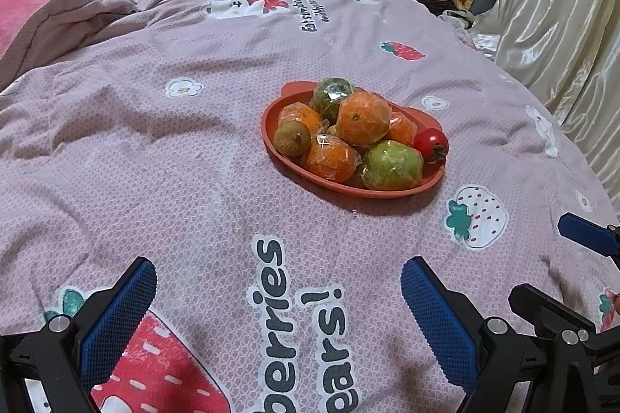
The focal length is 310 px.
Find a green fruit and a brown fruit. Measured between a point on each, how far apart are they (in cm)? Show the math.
Green fruit: at (391, 165), depth ≈ 19.8 cm
Brown fruit: at (292, 136), depth ≈ 20.7 cm
Offset in the image plane ≈ 7.0 cm
Depth offset = 20.7 - 19.8 = 0.9 cm
Straight-line distance = √(offset in the image plane² + depth offset²) = √(7.0² + 0.9²) = 7.1 cm
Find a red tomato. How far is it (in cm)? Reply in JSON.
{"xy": [432, 143], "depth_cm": 21.0}
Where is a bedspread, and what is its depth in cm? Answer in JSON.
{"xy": [278, 359], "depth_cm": 14.0}
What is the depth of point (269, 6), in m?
0.47
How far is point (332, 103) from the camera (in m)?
0.24
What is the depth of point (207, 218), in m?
0.18
